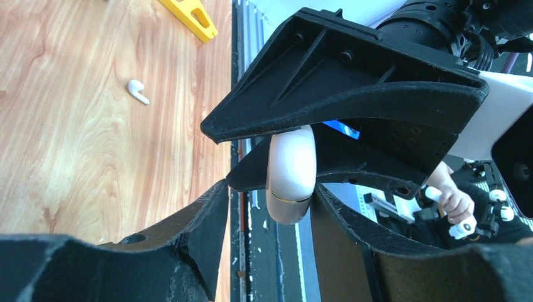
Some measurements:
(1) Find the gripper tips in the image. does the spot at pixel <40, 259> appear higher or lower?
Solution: lower
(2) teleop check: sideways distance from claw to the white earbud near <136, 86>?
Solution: left by 16.0 cm
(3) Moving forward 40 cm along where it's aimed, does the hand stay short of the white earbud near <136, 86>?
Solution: no
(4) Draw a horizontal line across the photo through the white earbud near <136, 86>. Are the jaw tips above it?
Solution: no
